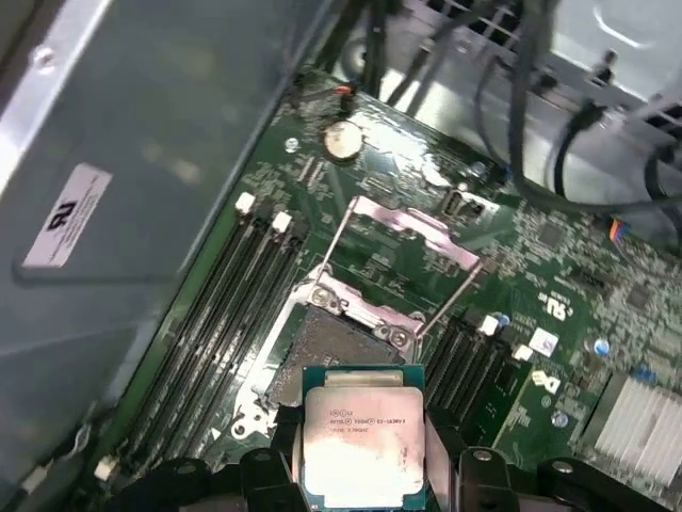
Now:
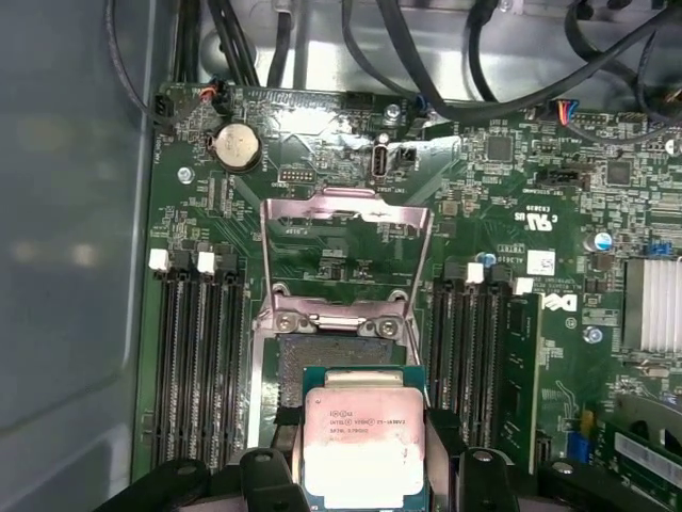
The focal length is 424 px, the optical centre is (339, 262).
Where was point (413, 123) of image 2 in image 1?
[491, 185]
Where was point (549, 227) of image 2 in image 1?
[562, 317]
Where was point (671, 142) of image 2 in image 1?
out of view
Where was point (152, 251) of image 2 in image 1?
[244, 193]
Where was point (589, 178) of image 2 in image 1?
[612, 292]
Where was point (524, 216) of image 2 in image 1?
[546, 298]
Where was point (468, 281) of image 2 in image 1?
[480, 329]
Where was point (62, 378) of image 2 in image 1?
[144, 261]
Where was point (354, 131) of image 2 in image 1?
[441, 170]
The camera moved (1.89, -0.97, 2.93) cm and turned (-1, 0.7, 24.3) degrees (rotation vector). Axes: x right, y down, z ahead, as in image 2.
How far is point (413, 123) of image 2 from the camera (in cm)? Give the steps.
Same point in image 1: (491, 185)
Lens distortion: small
Without the rotation = (491, 185) rotated by (1, -0.7, -24.3) degrees = (439, 123)
Shift in x = 439 - 413 = 26 px
Pixels from centre = 439 - 339 = 100 px
Depth = (focal length · move right - pixels from centre · move ahead) / shift = (424 · 1.89 - 100 · 2.93) / 26 = (801.36 - 293) / 26 = 508.36 / 26 = 19.6 cm
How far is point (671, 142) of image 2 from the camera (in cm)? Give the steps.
Same point in image 1: out of view, so can't triangulate
Estimated depth ≈ 20.2 cm
